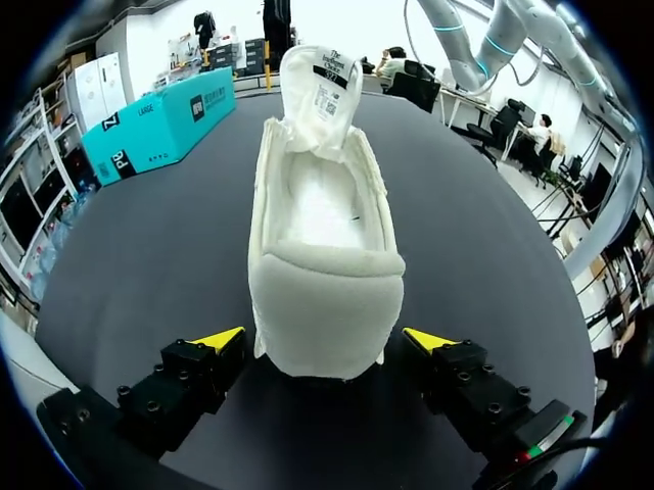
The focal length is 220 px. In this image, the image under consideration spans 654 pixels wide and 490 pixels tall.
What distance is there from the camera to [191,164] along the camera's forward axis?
1.014 ft

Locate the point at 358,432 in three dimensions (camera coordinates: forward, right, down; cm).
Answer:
(10.6, 2.2, 12.4)

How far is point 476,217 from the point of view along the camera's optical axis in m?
0.25

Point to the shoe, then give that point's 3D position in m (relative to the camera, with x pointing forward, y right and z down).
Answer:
[322, 236], at (0.182, -0.002, -0.012)

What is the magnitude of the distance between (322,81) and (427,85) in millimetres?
2125

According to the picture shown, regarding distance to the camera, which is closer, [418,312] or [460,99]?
[418,312]

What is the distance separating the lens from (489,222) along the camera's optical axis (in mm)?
245

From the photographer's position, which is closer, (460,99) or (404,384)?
(404,384)

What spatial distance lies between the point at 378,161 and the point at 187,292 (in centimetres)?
31.3

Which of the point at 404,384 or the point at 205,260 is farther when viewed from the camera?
the point at 205,260

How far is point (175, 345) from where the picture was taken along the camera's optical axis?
6.5 centimetres

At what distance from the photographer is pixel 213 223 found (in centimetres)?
22.0

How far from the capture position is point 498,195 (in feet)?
0.97

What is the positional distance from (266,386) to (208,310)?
0.257 ft

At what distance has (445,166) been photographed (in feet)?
1.09

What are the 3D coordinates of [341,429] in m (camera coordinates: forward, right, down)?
(0.108, 0.011, 0.121)

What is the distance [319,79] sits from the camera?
12.4 cm

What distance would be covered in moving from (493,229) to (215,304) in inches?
13.62
